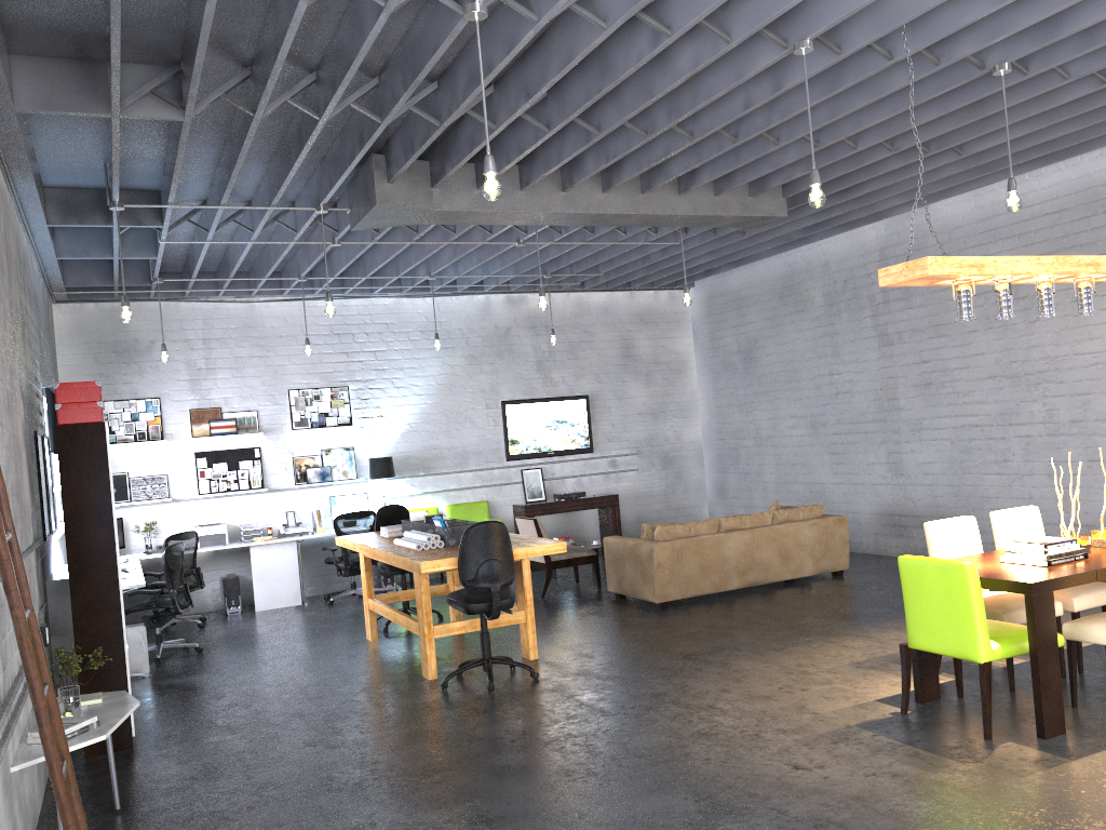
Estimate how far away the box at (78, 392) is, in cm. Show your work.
Edges: (55, 393), (100, 390)
True span ≈ 28.9 cm
Apparent span = √((100 - 55)² + (393 - 390)²) = 45 px
Focal length ≈ 960 px
Depth = focal length · true span / apparent span = 960 · 28.9 / 45 = 616.5 cm
